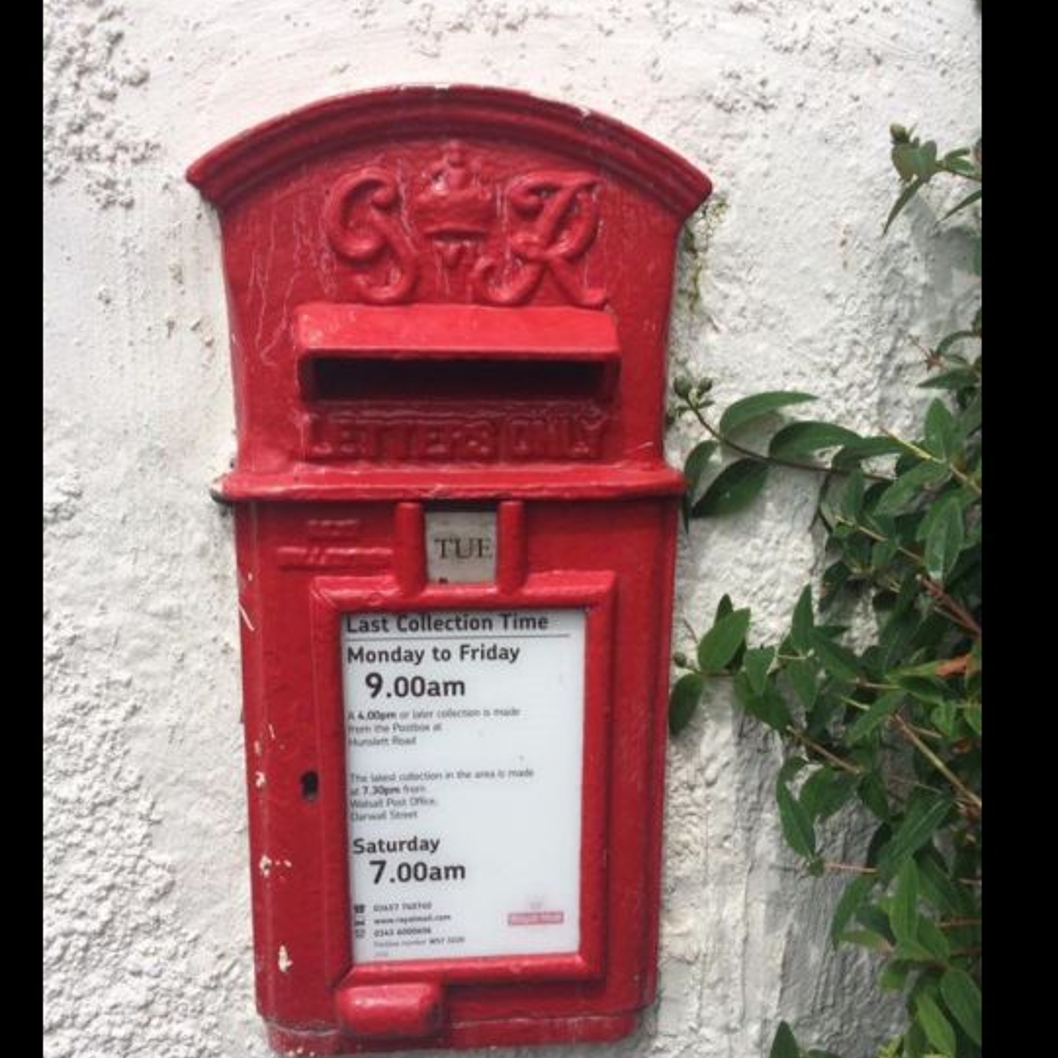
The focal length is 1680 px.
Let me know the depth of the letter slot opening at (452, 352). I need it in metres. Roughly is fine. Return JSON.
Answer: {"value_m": 0.83}
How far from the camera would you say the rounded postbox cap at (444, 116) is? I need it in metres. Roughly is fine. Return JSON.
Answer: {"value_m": 0.85}
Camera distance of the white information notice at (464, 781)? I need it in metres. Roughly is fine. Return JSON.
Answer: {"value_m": 0.92}
